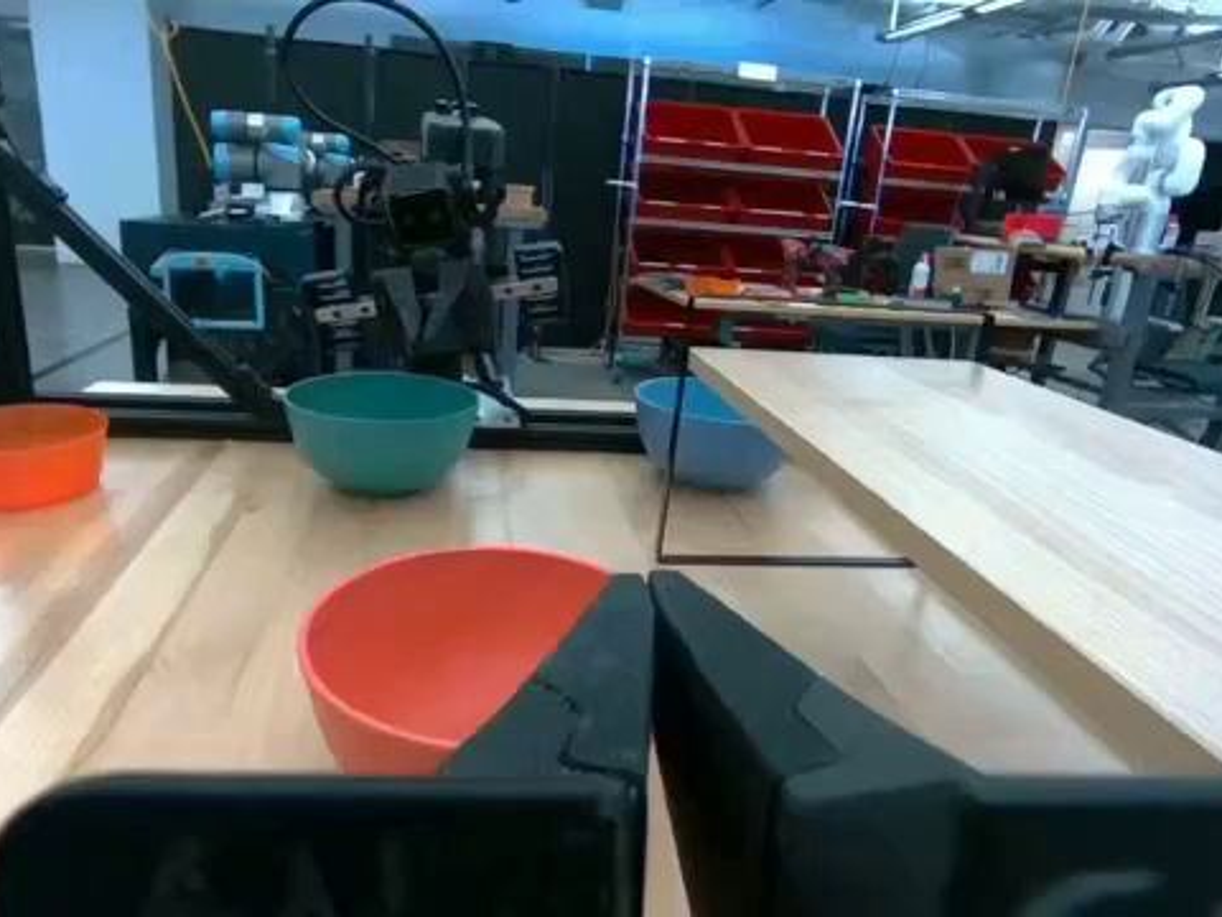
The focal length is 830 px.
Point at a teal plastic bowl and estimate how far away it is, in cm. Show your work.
Location: (395, 434)
Endpoints: (294, 434), (469, 434)
Size in the image = 469 - 294 = 175 px
Actual size ≈ 12.7 cm
Depth = focal length · actual size / size in the image = 830 · 12.7 / 175 = 60.2 cm
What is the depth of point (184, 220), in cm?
260.0
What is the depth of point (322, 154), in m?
2.892
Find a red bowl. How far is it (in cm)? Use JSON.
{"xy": [423, 640], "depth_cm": 37.3}
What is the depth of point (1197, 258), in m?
3.042
